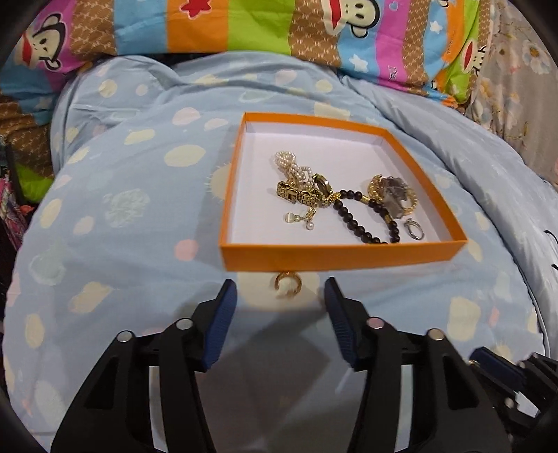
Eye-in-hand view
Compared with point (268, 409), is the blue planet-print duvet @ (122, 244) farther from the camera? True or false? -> true
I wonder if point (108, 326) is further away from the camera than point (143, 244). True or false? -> false
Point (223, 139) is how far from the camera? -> approximately 247 mm
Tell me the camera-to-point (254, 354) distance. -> approximately 105 mm
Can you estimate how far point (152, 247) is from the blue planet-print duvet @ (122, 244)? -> approximately 31 mm
